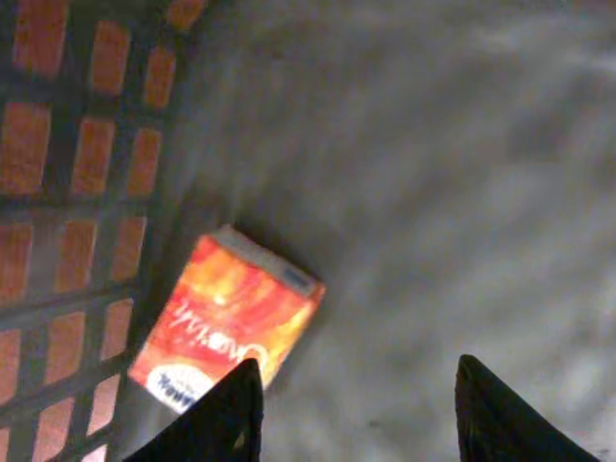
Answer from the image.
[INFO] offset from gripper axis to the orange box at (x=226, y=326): Left by 0.053 m, down by 0.033 m.
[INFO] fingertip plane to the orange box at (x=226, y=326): 0.060 m.
